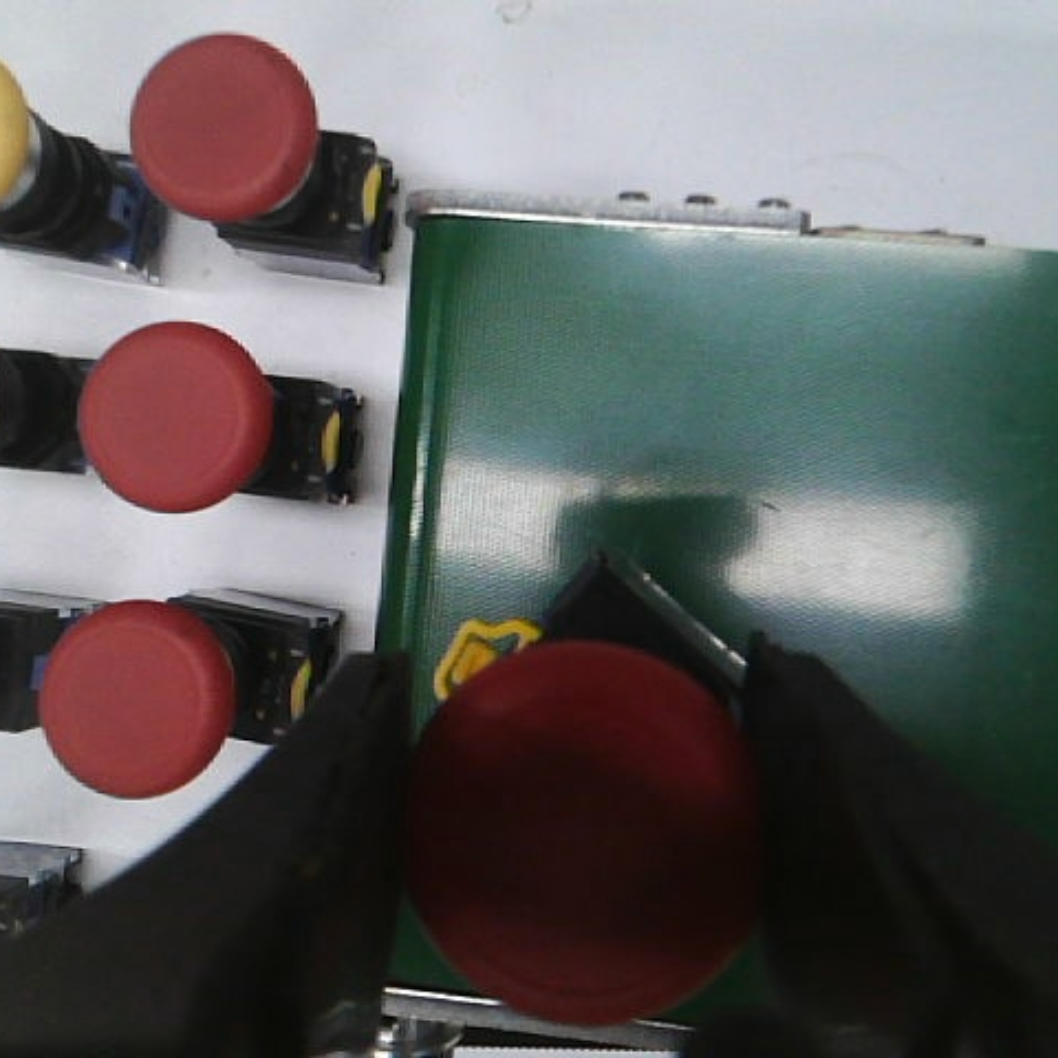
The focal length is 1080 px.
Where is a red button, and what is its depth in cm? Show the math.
Location: (585, 803)
Edge pixels: (408, 833), (759, 833)
Apparent span = 759 − 408 = 351 px
Real span ≈ 3.6 cm
Depth = focal length × real span / apparent span = 1080 × 3.6 / 351 = 11.1 cm
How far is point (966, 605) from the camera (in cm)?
20.2
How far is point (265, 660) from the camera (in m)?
0.247
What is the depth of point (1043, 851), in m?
0.080
